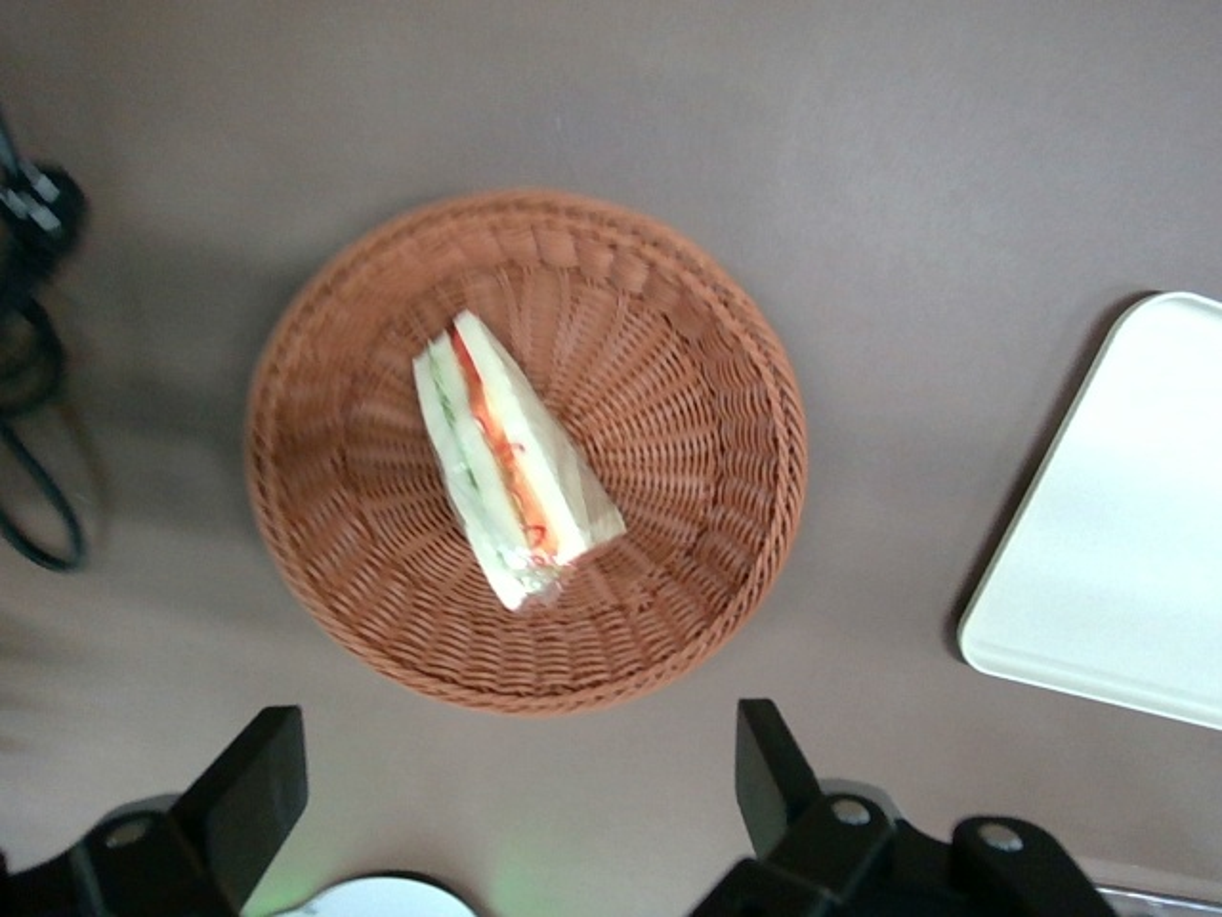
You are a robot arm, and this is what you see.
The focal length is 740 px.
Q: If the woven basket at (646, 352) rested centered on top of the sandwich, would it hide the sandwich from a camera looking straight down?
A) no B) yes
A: B
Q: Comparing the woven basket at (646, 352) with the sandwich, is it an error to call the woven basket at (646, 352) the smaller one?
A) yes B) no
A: A
